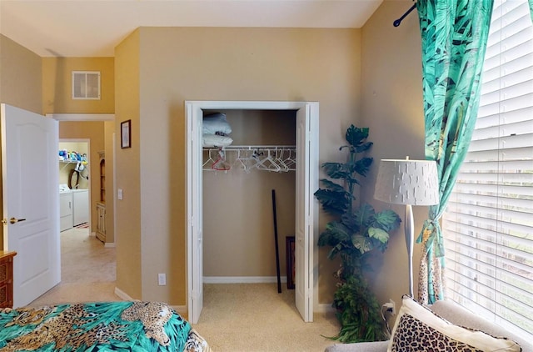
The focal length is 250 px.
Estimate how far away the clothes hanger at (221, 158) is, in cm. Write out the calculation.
Endpoints: (221, 147), (221, 170)
Physical size ≈ 28.8 cm
Size in the image = 170 − 147 = 23 px
Depth = focal length × physical size / size in the image = 250 × 28.8 / 23 = 313.0 cm
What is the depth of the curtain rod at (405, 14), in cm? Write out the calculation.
Endpoints: (393, 26), (416, 3)
Physical size ≈ 23.1 cm
Size in the image = √((416 − 393)² + (26 − 3)²) = 33 px
Depth = focal length × physical size / size in the image = 250 × 23.1 / 33 = 175.0 cm
